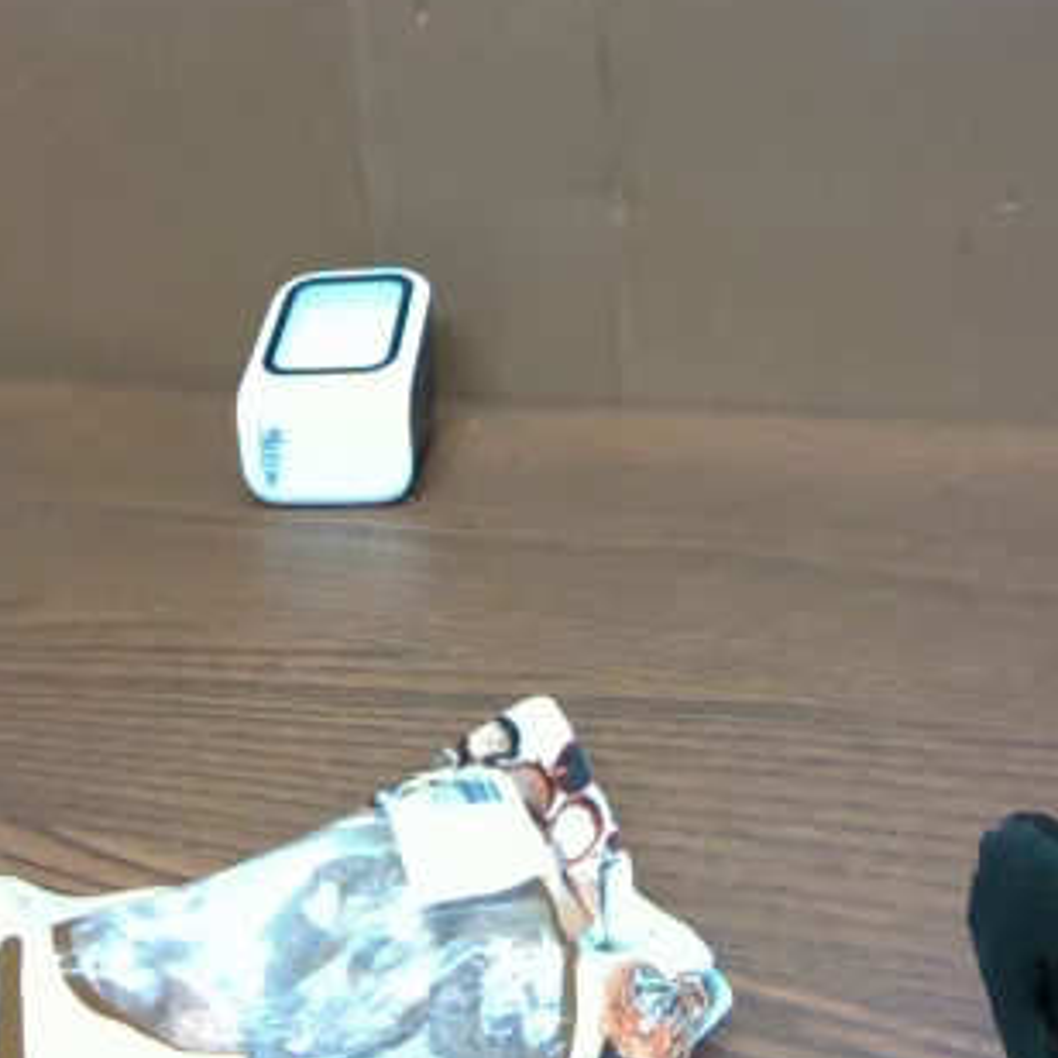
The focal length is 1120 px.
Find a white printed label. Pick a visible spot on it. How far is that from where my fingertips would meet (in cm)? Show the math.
Where the fingertips would meet: at (444, 865), depth ≈ 9.5 cm
White printed label: at (468, 836), depth ≈ 30.9 cm
Forward = object depth - fingertip depth = 30.9 - 9.5 = 21.4 cm
Right of the fingertips ≈ 0.6 cm
Down from the fingertips ≈ 7.1 cm
Straight-line distance = √(forward² + right² + down²) = √(21.4² + 0.6² + 7.1²) = 22.6 cm
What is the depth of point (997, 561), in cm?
46.0
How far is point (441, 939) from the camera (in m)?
0.28
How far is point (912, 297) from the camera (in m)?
0.57
